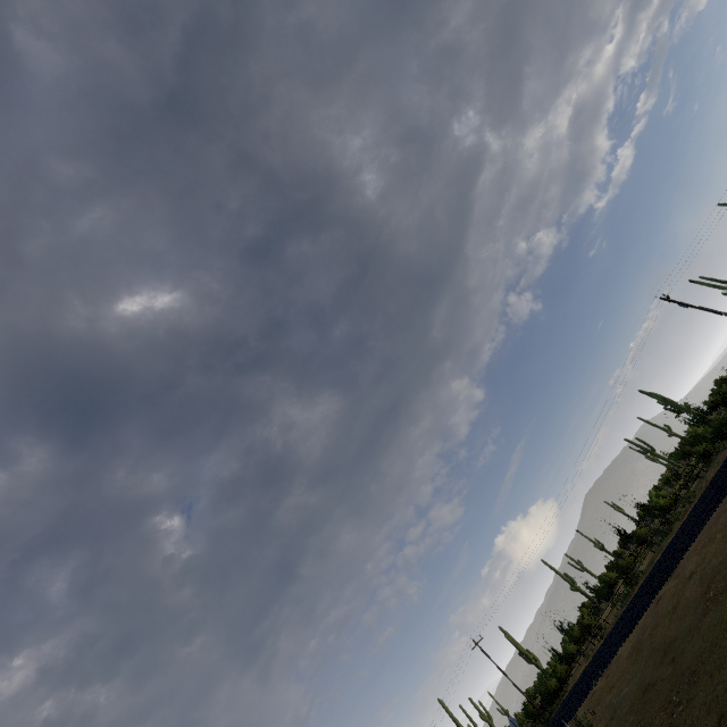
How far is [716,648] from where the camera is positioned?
33.3 ft

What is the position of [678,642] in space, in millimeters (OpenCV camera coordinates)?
(11389, 10075, 13133)

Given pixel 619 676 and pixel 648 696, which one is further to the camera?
pixel 619 676

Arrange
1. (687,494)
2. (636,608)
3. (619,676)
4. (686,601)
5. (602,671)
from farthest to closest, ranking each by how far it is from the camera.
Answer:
(687,494)
(636,608)
(602,671)
(619,676)
(686,601)

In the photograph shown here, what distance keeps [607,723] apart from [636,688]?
8.47 feet

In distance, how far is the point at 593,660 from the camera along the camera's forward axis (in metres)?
27.1

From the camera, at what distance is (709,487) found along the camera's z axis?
75.7 feet

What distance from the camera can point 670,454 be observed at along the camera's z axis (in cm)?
6494

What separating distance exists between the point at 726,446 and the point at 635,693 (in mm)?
19961

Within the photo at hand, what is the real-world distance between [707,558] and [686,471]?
22.8m

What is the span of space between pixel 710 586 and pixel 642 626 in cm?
831

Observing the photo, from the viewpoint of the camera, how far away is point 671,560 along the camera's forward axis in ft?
68.3

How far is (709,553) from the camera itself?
1533 cm

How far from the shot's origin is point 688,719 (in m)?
9.38

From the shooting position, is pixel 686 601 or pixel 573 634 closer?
pixel 686 601

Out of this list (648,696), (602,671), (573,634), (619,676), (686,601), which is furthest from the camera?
(573,634)

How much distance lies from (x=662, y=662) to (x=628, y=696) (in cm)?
295

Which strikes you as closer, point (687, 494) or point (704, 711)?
point (704, 711)

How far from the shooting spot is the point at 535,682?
2734 inches

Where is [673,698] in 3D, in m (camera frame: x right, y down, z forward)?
(9.30, 10.05, 10.92)

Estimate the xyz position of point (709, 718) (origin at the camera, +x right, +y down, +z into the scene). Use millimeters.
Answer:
(8133, 8347, 8547)

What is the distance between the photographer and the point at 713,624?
1115 cm

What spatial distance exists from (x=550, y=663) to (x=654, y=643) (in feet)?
171
